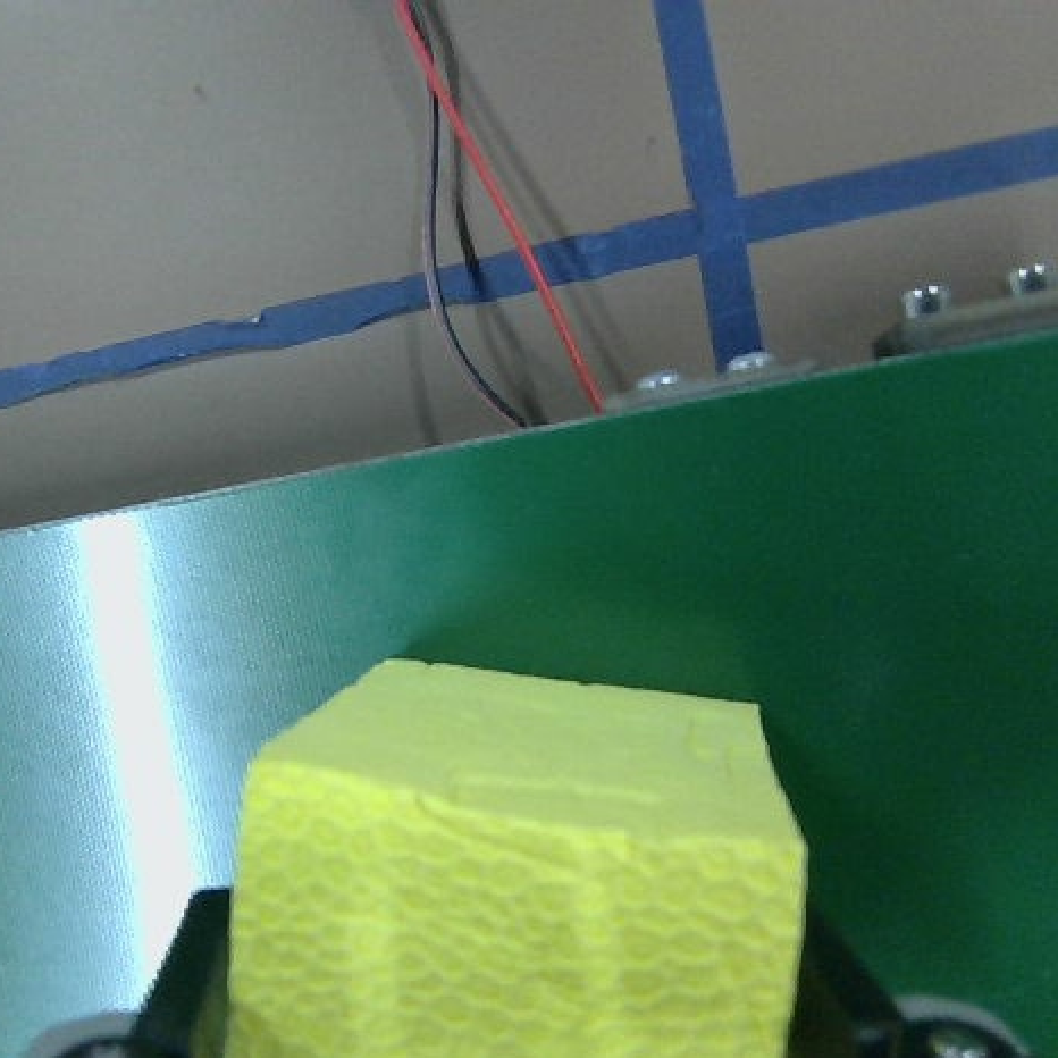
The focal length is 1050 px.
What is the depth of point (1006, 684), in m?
0.15
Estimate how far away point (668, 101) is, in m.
0.23
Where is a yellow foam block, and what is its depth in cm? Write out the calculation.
Location: (509, 879)
Edge pixels: (237, 875), (802, 875)
Apparent span = 802 − 237 = 565 px
Physical span ≈ 6.3 cm
Depth = focal length × physical span / apparent span = 1050 × 6.3 / 565 = 11.7 cm
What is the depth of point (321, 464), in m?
0.25
